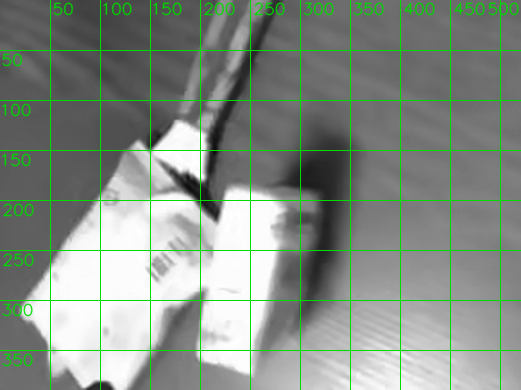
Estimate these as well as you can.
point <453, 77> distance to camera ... 24.5cm
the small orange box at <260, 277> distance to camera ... 23.4cm
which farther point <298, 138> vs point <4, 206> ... point <4, 206>
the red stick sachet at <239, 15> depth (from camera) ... 28.9cm
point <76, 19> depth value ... 35.7cm
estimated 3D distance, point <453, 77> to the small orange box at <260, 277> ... 11.9cm
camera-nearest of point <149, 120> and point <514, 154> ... point <514, 154>
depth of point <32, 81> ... 37.4cm
